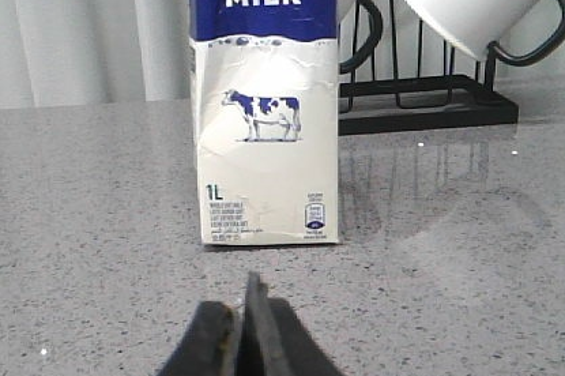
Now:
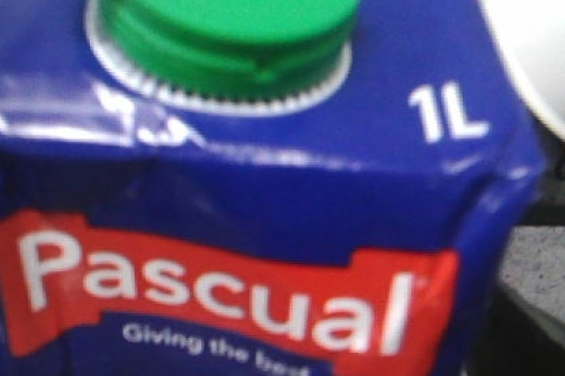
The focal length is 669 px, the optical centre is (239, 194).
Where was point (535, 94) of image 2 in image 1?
[429, 15]
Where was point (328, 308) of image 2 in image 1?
out of view
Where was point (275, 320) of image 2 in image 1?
out of view
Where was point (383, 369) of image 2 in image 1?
out of view
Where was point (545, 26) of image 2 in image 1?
out of view
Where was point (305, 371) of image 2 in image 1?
out of view
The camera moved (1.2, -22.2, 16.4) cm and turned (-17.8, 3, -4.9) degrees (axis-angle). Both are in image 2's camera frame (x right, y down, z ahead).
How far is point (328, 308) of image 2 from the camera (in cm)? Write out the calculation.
In image 1: out of view, so can't triangulate
Depth by eye ≈ 8.0 cm
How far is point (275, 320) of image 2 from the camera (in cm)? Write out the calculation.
In image 1: out of view, so can't triangulate
Depth by eye ≈ 8.3 cm
